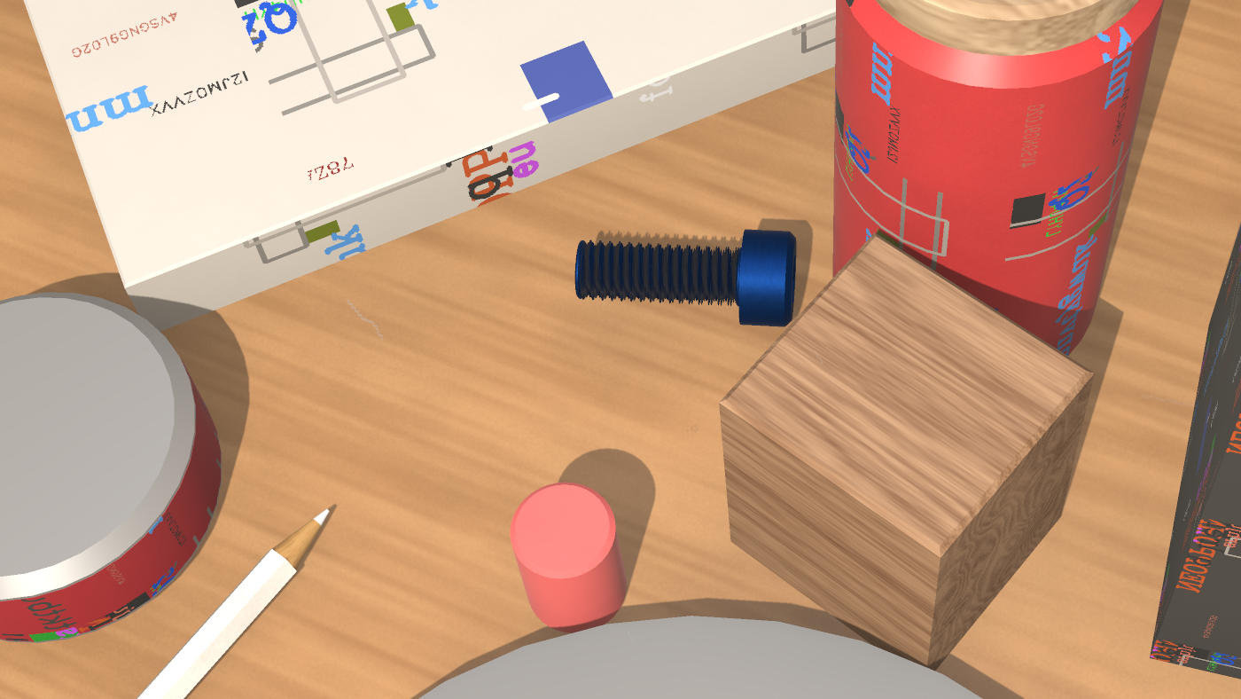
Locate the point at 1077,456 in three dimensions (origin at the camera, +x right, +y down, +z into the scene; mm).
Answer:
(114, 27, 522)

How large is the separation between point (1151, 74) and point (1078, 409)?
0.157m

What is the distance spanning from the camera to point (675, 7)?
571mm

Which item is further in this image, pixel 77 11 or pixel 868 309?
pixel 77 11

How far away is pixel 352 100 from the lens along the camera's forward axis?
56.4 cm

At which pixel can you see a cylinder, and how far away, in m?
(569,556), 0.481 m

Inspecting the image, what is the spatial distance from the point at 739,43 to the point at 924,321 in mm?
134

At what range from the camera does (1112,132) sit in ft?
1.462

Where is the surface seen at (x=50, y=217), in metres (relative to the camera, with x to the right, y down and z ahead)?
(-0.159, -0.037, 0.585)

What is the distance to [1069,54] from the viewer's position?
0.416 m

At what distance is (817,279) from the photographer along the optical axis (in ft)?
1.817

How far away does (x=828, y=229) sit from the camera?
562mm

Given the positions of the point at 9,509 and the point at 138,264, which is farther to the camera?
the point at 138,264

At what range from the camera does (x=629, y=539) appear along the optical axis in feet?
1.708

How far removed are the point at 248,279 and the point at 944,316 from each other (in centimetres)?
19.8

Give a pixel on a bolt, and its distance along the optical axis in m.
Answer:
(698, 275), 0.536 m

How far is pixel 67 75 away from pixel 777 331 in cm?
20.8

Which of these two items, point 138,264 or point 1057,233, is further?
point 138,264

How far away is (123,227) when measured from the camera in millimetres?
549
